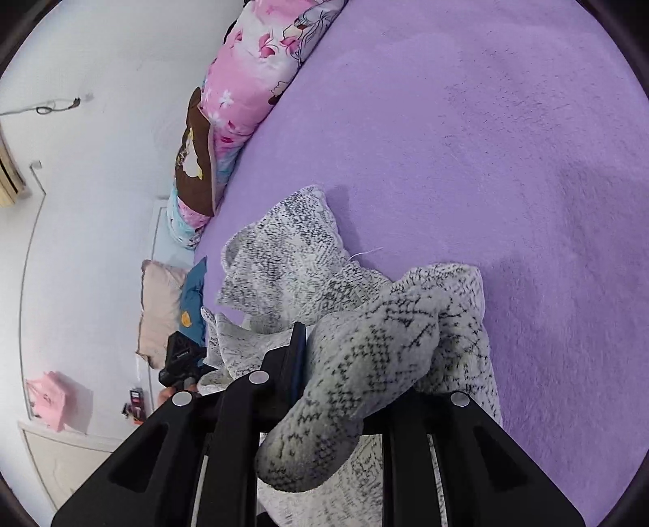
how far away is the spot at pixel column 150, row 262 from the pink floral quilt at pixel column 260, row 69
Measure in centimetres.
126.3

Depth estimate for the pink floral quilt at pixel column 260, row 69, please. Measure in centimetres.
38.6

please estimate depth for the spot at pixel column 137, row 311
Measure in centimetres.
119.3

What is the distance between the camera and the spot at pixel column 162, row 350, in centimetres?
114.8

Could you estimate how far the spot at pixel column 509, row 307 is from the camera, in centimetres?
8.6

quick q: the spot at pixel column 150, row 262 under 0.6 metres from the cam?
Nope

